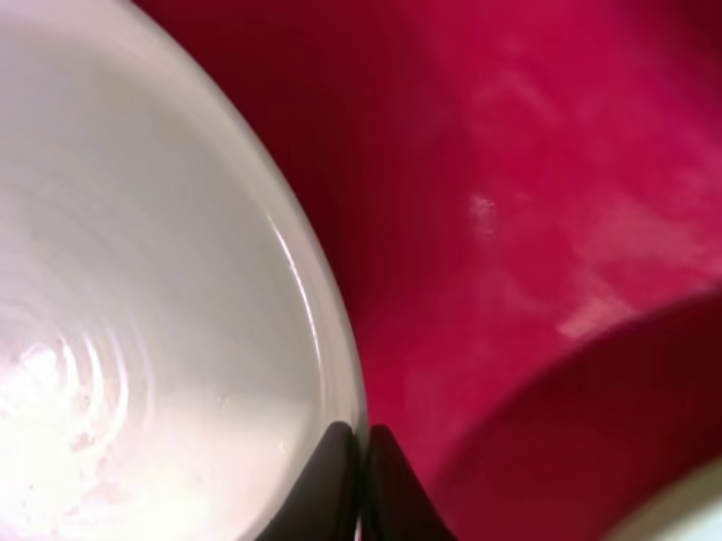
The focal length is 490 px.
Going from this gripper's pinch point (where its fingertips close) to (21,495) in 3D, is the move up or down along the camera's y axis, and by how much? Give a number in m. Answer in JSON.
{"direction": "down", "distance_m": 0.028}

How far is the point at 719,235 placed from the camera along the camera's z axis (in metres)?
0.086

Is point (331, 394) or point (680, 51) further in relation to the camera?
point (331, 394)

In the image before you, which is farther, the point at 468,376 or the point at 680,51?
the point at 468,376

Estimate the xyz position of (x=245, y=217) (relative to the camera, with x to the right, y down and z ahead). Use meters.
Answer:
(-0.024, -0.011, 0.101)

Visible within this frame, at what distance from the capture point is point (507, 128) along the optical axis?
0.088m

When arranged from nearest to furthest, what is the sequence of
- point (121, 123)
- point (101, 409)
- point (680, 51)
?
1. point (680, 51)
2. point (121, 123)
3. point (101, 409)

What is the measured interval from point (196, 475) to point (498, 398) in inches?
3.03

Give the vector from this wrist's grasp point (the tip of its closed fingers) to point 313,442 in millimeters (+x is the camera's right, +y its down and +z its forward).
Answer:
(-10, 5, 17)

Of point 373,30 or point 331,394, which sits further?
point 331,394

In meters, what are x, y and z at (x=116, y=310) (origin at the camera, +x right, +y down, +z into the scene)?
(-0.057, 0.009, 0.114)

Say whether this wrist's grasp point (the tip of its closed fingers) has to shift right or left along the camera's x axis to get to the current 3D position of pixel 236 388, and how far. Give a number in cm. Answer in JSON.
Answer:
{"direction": "left", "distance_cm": 2.8}

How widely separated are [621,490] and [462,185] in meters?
0.074

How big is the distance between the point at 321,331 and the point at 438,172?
1.63 inches

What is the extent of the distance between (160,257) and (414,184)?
0.058 m

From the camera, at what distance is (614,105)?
0.274ft

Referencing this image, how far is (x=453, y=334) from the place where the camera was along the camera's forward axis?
0.335 feet

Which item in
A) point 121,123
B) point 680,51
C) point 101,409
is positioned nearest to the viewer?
point 680,51

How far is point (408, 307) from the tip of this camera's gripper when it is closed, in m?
0.030

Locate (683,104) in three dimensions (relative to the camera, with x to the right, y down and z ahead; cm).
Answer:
(5.4, -2.8, 8.1)

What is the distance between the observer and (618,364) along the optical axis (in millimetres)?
97

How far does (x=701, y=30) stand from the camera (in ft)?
0.256

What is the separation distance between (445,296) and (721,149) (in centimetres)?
5.4

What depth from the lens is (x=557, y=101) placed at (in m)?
0.085

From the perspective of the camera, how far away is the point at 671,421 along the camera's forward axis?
9.8 centimetres

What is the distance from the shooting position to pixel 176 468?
0.122 meters
